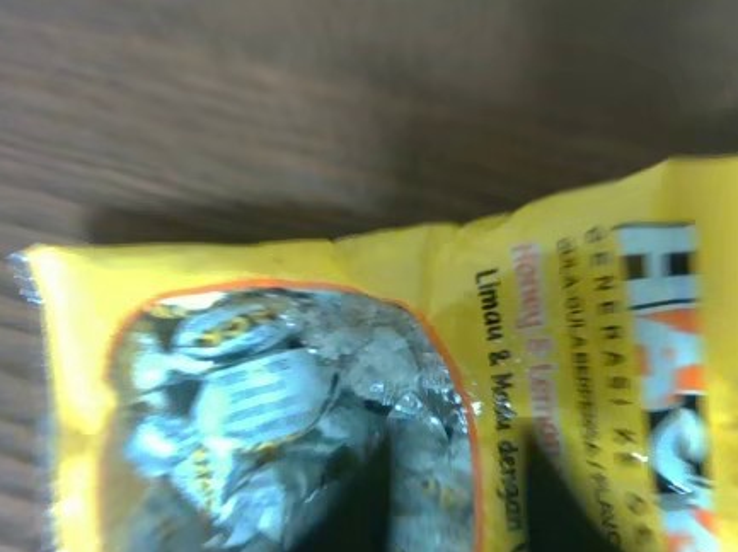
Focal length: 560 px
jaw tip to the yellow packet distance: 36 mm.
